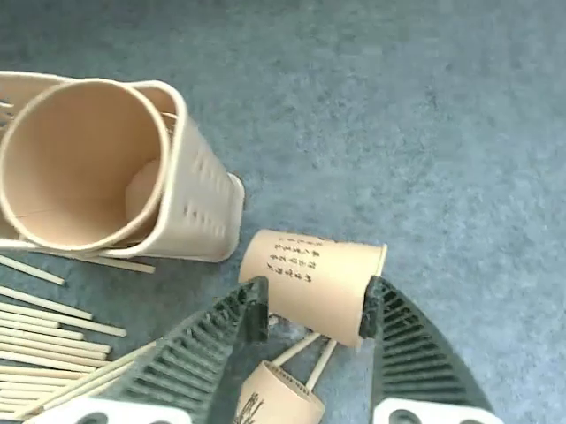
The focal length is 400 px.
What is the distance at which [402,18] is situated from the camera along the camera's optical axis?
0.339 m

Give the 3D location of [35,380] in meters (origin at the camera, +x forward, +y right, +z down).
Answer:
(0.303, -0.196, 0.128)

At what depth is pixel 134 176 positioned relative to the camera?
0.826ft

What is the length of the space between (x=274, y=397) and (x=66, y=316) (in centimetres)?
17.9

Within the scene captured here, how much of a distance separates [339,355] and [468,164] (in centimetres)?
17.8

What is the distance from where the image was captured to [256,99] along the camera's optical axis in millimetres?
333

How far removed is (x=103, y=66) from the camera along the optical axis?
0.346 m

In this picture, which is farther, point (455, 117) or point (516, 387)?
point (455, 117)

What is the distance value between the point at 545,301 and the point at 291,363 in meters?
0.193

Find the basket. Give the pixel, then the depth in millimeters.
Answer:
(202, 208), 213 millimeters

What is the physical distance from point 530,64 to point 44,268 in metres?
0.424

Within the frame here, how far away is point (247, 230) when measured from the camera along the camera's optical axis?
315mm

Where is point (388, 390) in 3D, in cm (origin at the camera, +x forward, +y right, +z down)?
(8.2, 2.0, 3.7)

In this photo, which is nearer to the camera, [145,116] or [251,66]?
[145,116]

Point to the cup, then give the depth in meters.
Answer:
(80, 162), 0.211 meters

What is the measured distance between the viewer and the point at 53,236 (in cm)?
17.6

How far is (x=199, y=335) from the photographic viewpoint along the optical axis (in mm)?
98

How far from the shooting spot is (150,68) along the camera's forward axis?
0.343 metres

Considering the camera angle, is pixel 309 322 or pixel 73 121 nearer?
pixel 73 121
